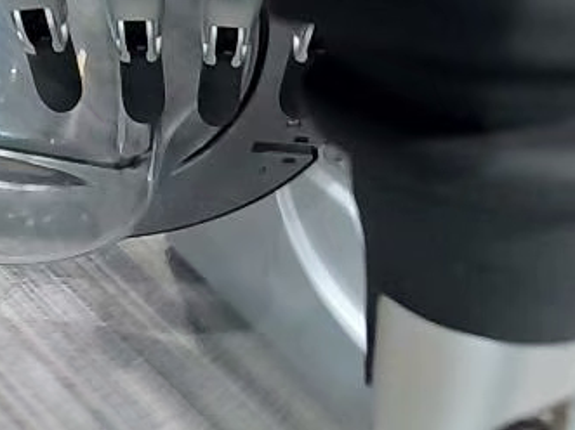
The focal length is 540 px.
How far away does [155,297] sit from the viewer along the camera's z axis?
0.677 meters

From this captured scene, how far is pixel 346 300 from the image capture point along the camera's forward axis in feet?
1.709

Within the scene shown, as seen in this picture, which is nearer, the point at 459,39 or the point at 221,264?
the point at 459,39

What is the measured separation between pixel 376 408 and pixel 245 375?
60.0cm

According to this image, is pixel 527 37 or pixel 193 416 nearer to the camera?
pixel 527 37

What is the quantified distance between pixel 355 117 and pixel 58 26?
97 mm

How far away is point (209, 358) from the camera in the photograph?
663 millimetres

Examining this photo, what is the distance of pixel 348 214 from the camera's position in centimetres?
45.3

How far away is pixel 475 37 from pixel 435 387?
0.049 m

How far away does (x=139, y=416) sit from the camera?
606 millimetres

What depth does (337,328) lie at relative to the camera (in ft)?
1.842

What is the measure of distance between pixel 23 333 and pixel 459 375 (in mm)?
640

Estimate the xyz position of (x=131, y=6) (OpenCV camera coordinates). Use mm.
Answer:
(-41, -54, 137)

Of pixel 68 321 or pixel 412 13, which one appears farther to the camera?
pixel 68 321

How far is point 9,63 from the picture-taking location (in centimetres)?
19.1

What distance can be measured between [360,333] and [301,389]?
0.181m

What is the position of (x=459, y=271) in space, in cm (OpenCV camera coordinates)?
(2.1, 0.7, 7.1)

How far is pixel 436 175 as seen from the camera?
67 millimetres

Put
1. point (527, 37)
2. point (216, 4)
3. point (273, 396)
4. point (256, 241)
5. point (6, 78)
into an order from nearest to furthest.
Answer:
1. point (527, 37)
2. point (216, 4)
3. point (6, 78)
4. point (256, 241)
5. point (273, 396)

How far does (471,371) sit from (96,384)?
0.612 metres

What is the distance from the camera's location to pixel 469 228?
68 mm

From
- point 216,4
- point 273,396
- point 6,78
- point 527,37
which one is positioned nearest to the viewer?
point 527,37

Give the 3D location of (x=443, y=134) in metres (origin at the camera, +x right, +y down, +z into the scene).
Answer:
(0.018, -0.009, 0.066)
